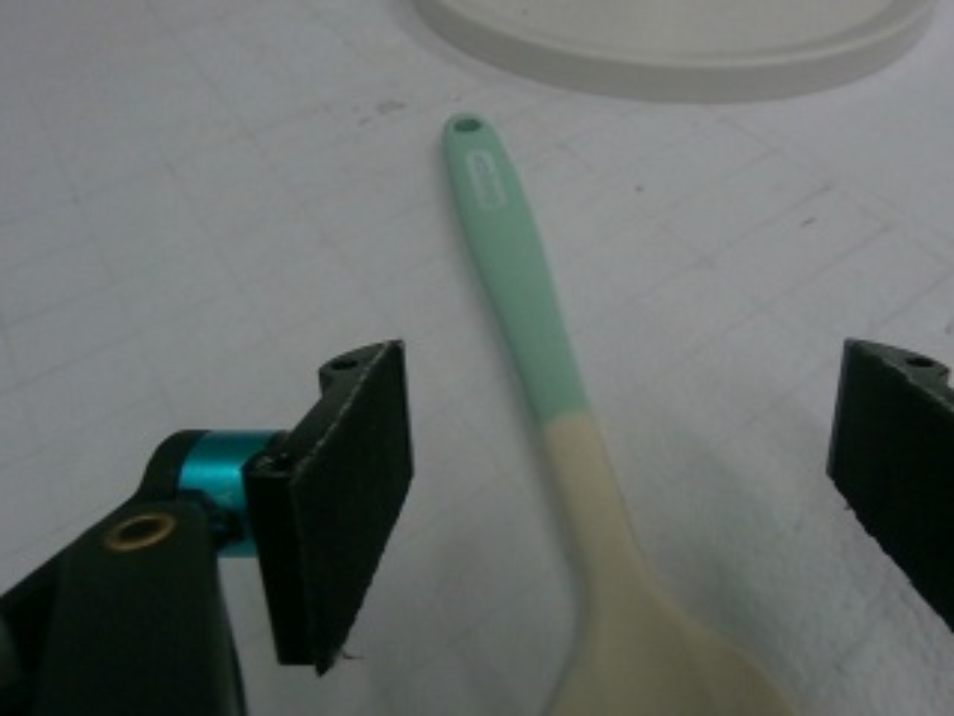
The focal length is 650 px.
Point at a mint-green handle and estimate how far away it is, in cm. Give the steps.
Location: (499, 228)
Endpoints: (481, 276), (543, 255)
Size in the image = √((543 − 481)² + (276 − 255)²) = 65 px
True size ≈ 1.6 cm
Depth = focal length × true size / size in the image = 650 × 1.6 / 65 = 16.0 cm
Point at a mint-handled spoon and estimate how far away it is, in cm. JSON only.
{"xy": [654, 666], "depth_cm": 10.3}
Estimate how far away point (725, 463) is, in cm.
12.6
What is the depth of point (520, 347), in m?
0.141
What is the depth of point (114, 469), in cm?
12.5
